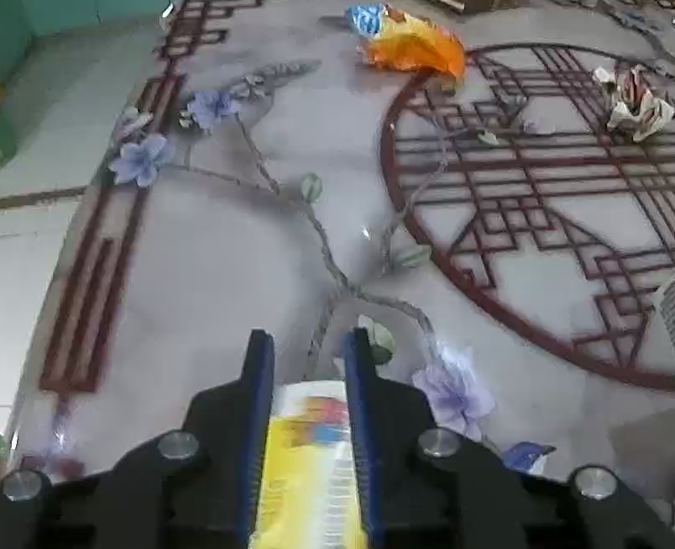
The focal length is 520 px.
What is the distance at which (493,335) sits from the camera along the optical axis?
11.34 inches

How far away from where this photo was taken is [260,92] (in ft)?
1.50

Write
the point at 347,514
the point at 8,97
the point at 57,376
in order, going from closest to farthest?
the point at 347,514 → the point at 57,376 → the point at 8,97

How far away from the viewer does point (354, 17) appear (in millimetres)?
419

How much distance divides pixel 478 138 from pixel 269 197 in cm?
17.9

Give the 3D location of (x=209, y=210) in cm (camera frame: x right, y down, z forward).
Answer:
(-9.2, -4.5, 36.0)

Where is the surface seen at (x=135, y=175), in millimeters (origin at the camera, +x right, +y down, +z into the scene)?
(-162, -77, 387)

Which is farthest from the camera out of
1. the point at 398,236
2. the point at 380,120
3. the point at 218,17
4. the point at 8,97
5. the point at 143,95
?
the point at 8,97

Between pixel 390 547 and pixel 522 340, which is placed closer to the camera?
pixel 390 547

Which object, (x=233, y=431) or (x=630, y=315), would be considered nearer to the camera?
(x=233, y=431)

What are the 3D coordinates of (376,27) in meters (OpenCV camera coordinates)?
(0.037, -0.217, 0.421)

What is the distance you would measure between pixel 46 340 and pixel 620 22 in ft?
2.45

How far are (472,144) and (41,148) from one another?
1796 millimetres

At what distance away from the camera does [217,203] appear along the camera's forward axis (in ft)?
1.20

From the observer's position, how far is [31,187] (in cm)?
153.4

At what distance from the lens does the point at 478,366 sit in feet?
0.90

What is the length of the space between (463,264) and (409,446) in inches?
9.75

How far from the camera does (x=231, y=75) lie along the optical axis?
48.2cm

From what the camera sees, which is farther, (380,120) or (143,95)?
(143,95)

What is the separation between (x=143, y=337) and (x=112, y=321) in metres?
0.03

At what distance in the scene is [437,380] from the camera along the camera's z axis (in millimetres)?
272

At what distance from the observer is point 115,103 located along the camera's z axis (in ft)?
5.97

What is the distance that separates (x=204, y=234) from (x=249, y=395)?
10.38 inches
